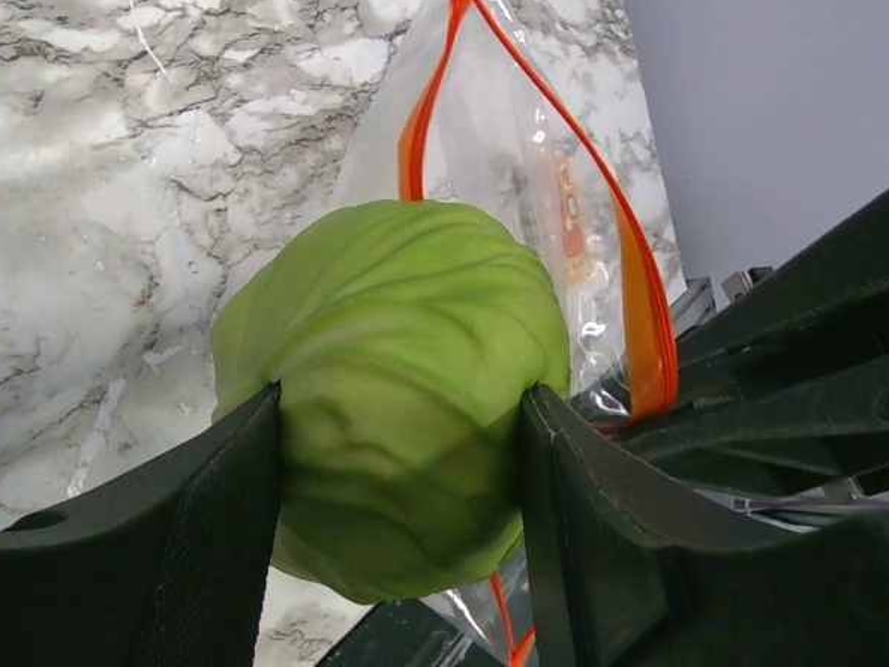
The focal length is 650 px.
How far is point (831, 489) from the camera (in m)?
0.189
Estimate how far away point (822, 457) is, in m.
0.174
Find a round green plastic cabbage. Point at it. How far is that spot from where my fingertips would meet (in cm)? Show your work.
Where the fingertips would meet: at (402, 396), depth: about 14.9 cm
Round green plastic cabbage: at (399, 326), depth: about 13.0 cm
Forward = object depth - fingertip depth = 13.0 - 14.9 = -1.9 cm
Right of the fingertips: about 0.0 cm
Down from the fingertips: about -1.6 cm
Distance = sqrt(forward^2 + right^2 + down^2) = sqrt((-1.9)^2 + 0.0^2 + (-1.6)^2) = 2.5 cm
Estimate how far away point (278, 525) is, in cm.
14.0
